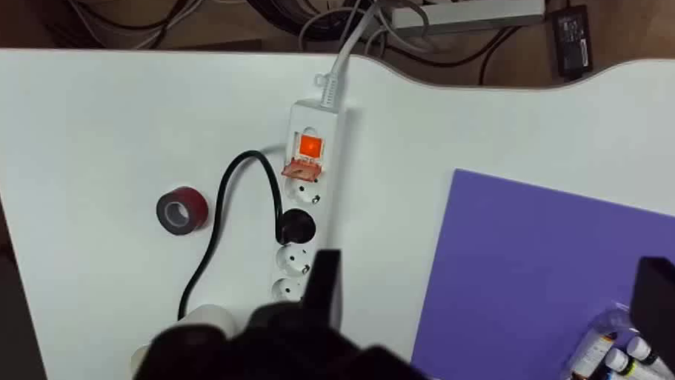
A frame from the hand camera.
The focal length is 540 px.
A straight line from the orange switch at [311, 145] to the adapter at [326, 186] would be 4.4 centimetres long.
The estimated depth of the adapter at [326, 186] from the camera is 55.7 centimetres.
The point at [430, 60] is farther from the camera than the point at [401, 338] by 59.8 centimetres.
